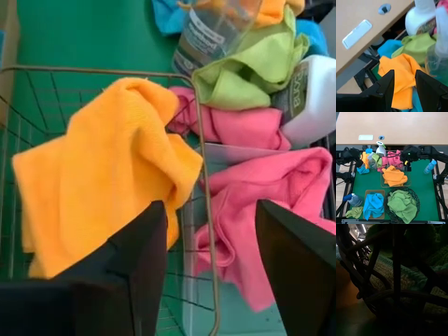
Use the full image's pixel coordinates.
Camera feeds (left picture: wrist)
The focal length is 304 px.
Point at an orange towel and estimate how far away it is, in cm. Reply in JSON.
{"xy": [102, 177], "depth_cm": 31.1}
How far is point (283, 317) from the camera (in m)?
0.09
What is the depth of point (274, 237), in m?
0.09
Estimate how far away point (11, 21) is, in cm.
39.6
